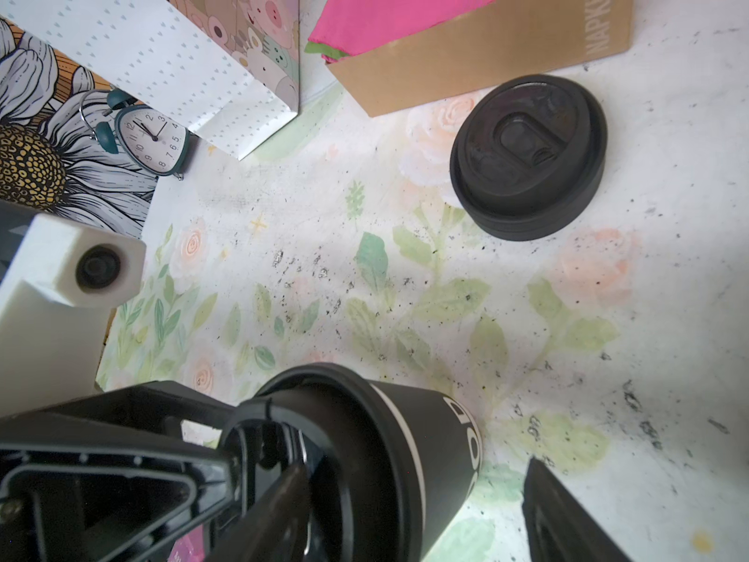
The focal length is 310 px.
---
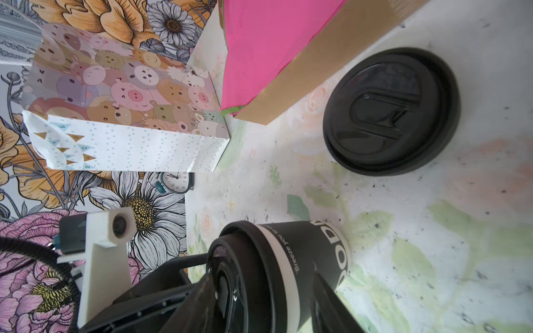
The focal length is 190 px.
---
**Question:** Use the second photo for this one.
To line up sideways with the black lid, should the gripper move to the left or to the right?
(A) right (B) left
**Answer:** A

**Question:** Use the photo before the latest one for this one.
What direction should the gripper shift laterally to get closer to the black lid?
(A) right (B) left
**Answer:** A

